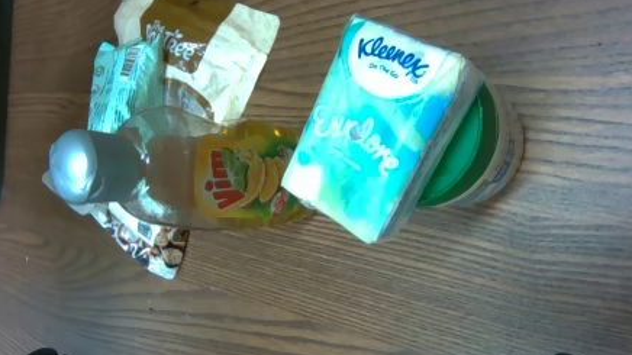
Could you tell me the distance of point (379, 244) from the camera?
29.2cm

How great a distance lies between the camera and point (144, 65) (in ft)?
1.128

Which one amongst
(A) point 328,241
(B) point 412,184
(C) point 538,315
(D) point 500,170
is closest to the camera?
(B) point 412,184

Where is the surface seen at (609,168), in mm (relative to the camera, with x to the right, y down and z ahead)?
(142, -4, 226)

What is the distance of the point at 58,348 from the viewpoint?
1.652 feet

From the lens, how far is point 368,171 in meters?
0.173

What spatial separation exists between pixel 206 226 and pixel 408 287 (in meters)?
0.125

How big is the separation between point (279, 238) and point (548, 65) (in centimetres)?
20.0

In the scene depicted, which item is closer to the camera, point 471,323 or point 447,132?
point 447,132

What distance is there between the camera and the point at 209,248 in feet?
1.234

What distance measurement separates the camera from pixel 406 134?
0.166 meters

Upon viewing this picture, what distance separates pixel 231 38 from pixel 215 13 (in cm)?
2.7

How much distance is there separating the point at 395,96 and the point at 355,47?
0.086ft

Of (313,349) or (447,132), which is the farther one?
(313,349)

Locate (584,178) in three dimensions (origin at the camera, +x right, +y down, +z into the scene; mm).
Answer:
(133, 1, 231)

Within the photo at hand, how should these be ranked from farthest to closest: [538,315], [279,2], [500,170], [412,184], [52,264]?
[52,264]
[279,2]
[538,315]
[500,170]
[412,184]

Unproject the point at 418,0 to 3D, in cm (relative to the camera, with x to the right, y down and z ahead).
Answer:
(6.1, -10.5, 28.4)

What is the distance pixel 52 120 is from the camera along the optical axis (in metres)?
0.519

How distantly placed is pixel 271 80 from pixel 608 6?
0.686ft

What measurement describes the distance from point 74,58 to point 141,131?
0.343 metres

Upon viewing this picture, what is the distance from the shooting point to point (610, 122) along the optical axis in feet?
0.742

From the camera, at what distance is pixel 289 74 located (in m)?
0.337

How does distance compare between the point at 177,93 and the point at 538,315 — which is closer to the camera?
the point at 538,315
